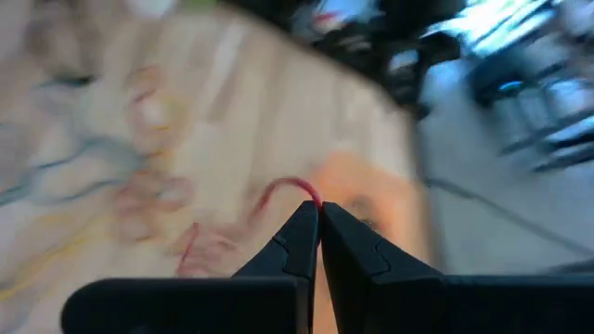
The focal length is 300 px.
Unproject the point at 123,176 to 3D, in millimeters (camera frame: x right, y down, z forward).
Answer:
(-194, 13, 340)

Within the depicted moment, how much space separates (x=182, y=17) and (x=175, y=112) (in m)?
0.198

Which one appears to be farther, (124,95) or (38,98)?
(124,95)

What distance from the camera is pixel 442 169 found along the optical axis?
237.2 cm

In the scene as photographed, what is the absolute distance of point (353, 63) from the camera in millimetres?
675

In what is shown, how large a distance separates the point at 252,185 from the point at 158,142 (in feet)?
0.437

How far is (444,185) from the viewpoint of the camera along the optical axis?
2.283 meters

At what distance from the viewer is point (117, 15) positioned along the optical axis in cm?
43.7

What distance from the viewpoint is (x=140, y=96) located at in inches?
15.57

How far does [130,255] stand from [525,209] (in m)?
3.377

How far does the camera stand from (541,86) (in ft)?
10.165

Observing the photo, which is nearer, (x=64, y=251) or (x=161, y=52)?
(x=64, y=251)

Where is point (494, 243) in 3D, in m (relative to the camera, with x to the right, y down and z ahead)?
(1.493, 0.587, 2.252)

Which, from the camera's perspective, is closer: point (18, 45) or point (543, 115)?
point (18, 45)

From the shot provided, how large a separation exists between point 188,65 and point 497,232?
264.9 cm

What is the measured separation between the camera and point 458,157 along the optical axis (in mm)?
2592

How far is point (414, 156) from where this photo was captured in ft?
2.158

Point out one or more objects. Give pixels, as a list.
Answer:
- thin red rubber band (301, 183)
